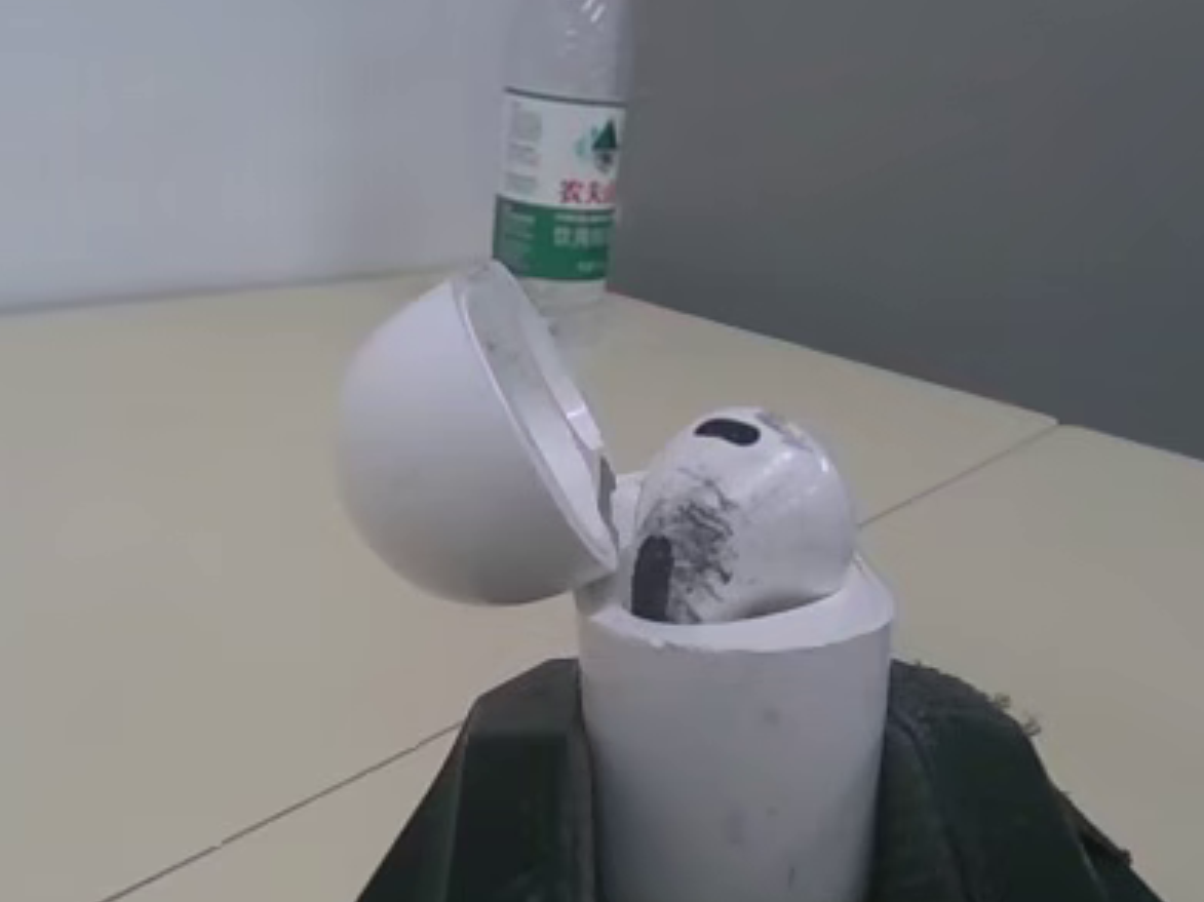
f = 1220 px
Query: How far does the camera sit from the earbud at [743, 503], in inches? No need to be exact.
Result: About 3 inches
